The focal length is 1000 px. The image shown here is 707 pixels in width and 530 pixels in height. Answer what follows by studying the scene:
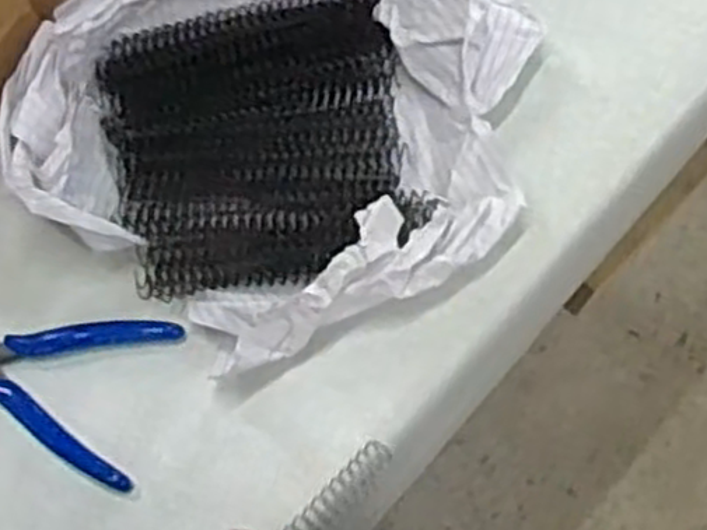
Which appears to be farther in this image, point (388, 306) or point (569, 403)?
point (569, 403)

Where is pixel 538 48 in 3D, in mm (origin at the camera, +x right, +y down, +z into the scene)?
(102, -121, 575)

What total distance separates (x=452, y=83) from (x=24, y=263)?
0.249 meters

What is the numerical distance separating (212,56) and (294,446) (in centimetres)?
22.4

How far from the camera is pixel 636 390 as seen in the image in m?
1.390

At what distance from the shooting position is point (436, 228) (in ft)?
1.619

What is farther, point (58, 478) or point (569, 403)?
point (569, 403)

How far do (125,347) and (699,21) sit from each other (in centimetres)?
36.5

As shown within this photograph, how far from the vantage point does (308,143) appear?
0.562m

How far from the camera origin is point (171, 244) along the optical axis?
52.7 centimetres

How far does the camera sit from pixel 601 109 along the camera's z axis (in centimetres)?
56.1

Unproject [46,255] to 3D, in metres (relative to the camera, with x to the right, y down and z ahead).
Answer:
(-0.166, -0.005, 0.527)

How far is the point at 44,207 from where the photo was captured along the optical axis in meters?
0.479

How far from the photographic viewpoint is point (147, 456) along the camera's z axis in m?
0.488

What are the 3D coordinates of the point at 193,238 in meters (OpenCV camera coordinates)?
(-0.087, -0.014, 0.532)

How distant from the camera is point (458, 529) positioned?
132.4 centimetres

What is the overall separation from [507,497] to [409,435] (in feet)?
2.902

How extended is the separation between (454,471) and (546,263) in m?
0.865

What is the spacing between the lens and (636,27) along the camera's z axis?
1.913 ft

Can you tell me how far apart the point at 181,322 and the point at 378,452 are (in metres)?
0.133
